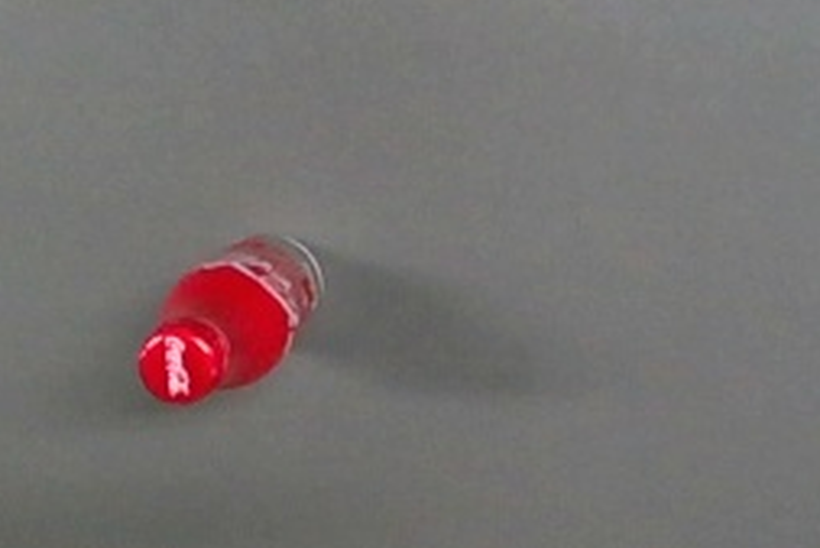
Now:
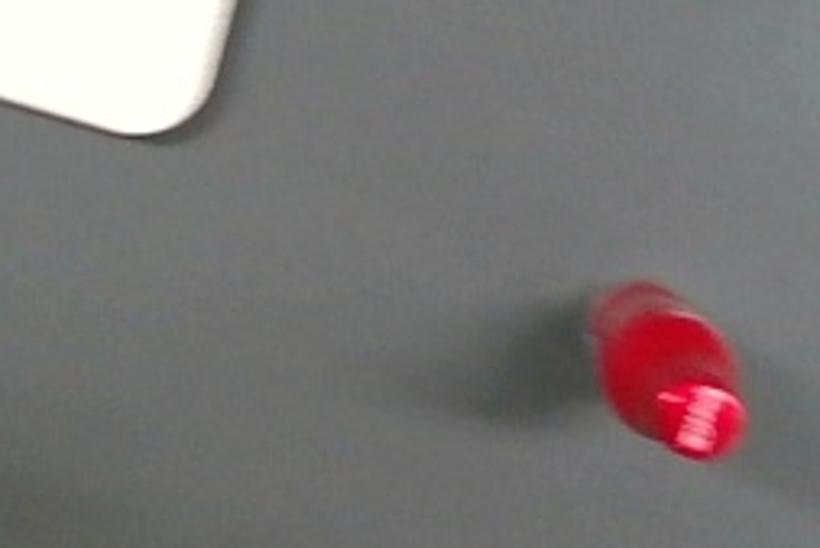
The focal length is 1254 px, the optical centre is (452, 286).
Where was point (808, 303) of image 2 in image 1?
[416, 205]
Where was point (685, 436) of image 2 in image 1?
[174, 383]
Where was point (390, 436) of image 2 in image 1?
[78, 455]
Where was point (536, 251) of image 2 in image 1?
[147, 241]
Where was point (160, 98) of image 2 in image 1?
out of view
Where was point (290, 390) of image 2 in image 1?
out of view
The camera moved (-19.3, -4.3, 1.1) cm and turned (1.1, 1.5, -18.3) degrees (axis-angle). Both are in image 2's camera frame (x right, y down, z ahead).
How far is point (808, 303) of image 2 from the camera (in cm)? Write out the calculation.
Match in image 1: (416, 205)
Lens distortion: small
Without the rotation = (416, 205) rotated by (-1.1, -1.5, 18.3) degrees = (407, 216)
Parallax in x = 407 − 808 = -401 px
Pixels from centre = 407 − 452 = -45 px
Depth = (focal length × move right − pixels from centre × move ahead) ÷ parallax = (1254 × (-19.3) − (-45) × 1.1) ÷ (-401) = (-24202.2 − (-49.5)) ÷ (-401) = -24152.7 ÷ (-401) = 60.2 cm
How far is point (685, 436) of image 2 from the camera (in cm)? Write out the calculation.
Match in image 1: (174, 383)
Lens distortion: small
Without the rotation = (174, 383) rotated by (-1.1, -1.5, 18.3) degrees = (119, 309)
Parallax in x = 119 − 685 = -566 px
Pixels from centre = 119 − 452 = -333 px
Depth = (focal length × move right − pixels from centre × move ahead) ÷ parallax = (1254 × (-19.3) − (-333) × 1.1) ÷ (-566) = (-24202.2 − (-366.3)) ÷ (-566) = -23835.9 ÷ (-566) = 42.1 cm
